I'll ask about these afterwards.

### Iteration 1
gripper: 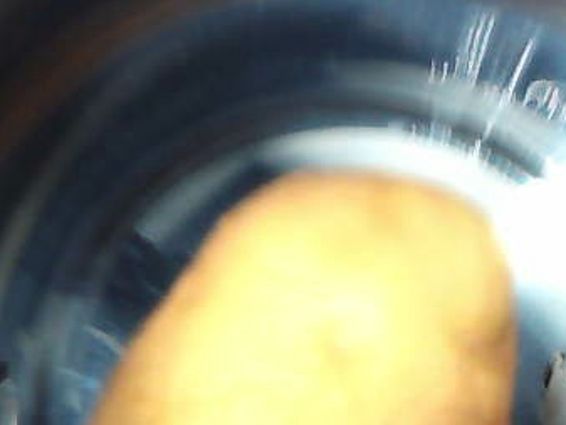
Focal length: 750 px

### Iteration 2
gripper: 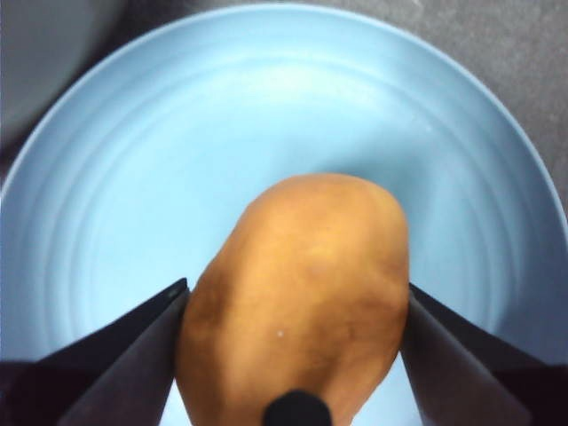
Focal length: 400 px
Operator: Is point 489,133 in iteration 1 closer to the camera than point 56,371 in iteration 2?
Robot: no
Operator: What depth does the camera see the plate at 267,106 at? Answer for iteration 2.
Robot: 160 millimeters
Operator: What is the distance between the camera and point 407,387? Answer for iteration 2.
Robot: 146 millimeters
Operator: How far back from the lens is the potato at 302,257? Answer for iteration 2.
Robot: 95 millimeters
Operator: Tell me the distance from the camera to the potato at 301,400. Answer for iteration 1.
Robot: 96 millimeters
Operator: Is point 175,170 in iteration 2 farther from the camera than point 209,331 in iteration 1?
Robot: yes
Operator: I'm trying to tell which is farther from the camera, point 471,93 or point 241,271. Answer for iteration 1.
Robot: point 471,93
